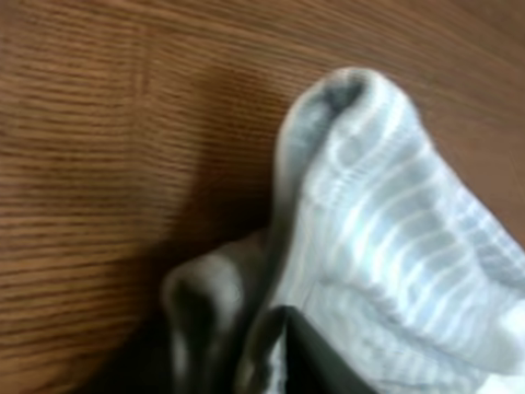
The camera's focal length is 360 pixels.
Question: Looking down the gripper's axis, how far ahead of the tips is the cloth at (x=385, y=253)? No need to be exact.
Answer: 4cm.

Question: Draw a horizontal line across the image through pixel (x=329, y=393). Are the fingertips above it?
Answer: Yes.

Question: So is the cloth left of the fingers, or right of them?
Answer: Right.

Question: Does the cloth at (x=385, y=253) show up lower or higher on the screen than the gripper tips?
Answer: Higher.

